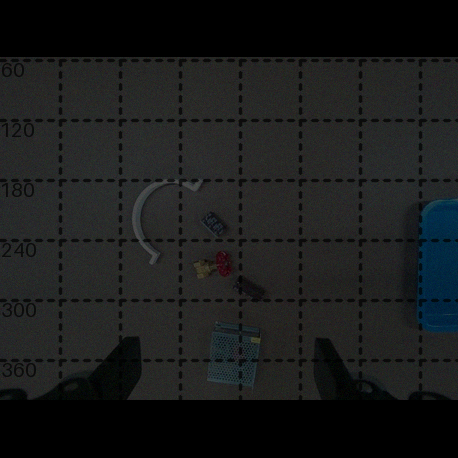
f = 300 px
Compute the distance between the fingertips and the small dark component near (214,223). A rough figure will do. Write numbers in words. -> Seventeen inches
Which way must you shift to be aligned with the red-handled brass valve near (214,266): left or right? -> Left
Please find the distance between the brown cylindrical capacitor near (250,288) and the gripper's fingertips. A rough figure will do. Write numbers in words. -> Seventeen inches
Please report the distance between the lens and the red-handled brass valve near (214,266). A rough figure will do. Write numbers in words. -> Twenty-three inches
